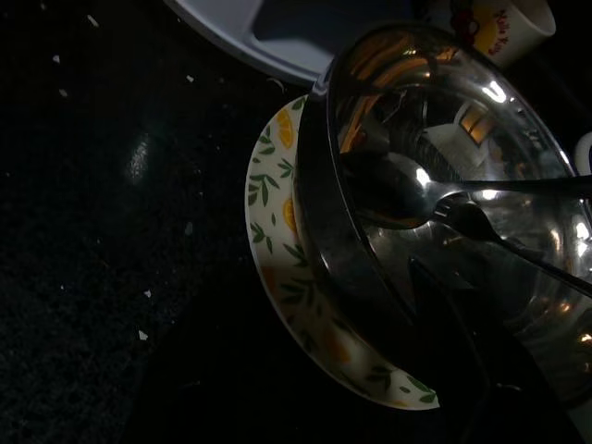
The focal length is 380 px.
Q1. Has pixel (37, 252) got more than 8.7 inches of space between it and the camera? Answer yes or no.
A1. no

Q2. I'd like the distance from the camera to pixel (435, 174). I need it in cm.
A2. around 18.5 centimeters

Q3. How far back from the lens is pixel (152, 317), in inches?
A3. around 5.5 inches

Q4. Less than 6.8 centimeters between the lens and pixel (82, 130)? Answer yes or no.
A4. no

